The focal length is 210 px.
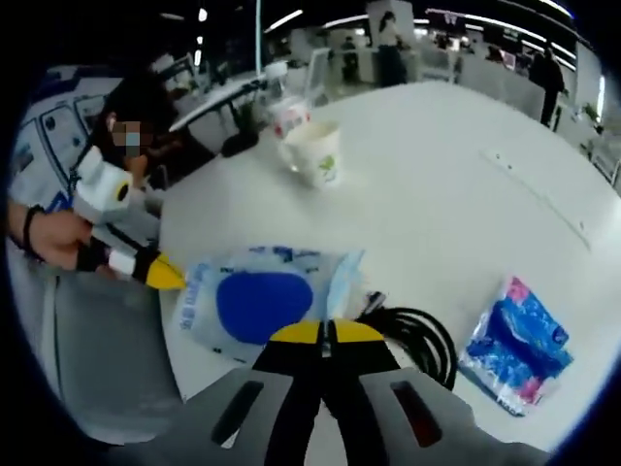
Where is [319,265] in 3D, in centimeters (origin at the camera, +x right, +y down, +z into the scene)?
(0.0, 3.7, 19.8)

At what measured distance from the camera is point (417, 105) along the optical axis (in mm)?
448

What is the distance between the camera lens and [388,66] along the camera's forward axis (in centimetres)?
239.1

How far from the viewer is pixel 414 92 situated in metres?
0.534

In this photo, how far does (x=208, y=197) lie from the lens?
13.48 inches

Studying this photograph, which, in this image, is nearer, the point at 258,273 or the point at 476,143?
the point at 258,273

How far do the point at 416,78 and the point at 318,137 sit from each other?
2916 millimetres

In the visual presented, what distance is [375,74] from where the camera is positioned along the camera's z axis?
2.912 m

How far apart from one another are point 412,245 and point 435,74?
9.383 feet

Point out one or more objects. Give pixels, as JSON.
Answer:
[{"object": "coiled black cable", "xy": [412, 335]}]

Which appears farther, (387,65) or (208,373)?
(387,65)

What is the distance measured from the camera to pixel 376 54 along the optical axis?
2421 mm

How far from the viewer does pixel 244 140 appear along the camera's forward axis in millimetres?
432

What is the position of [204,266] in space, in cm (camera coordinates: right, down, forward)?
(-14.1, 4.7, 21.9)

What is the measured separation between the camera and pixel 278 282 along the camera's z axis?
0.628 ft

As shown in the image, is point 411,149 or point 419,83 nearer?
point 411,149

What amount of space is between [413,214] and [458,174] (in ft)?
0.392

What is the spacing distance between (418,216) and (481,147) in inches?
10.03
